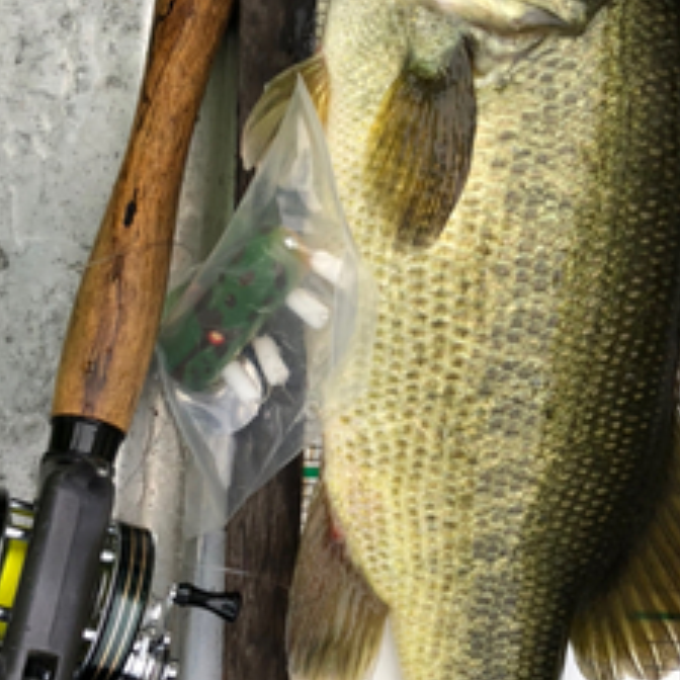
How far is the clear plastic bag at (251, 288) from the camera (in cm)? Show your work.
Edges: (322, 129), (189, 519)
True size ≈ 14.5 cm
Apparent size = √((322 - 189)² + (519 - 129)²) = 412 px
Focal length ≈ 1220 px
Distance = focal length × true size / apparent size = 1220 × 14.5 / 412 = 42.9 cm
